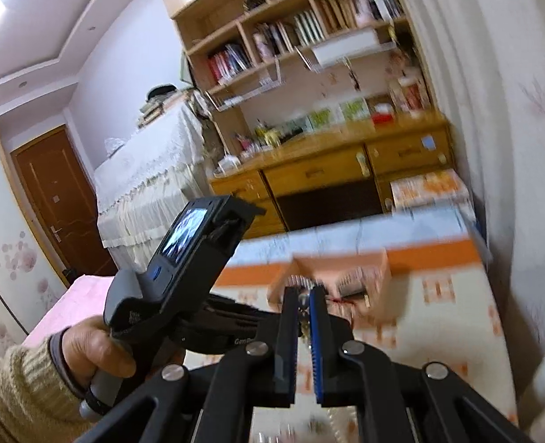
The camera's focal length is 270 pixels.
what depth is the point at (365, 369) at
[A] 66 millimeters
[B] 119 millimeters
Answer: A
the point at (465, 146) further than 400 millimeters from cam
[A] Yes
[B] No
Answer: A
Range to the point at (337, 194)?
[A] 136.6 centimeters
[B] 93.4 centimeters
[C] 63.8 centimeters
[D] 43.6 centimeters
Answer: A
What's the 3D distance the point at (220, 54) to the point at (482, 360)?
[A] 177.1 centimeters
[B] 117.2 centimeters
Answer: A
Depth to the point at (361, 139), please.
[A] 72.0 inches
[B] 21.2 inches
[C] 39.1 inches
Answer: C
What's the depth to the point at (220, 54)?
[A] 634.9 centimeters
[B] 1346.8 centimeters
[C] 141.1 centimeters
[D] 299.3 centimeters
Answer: C
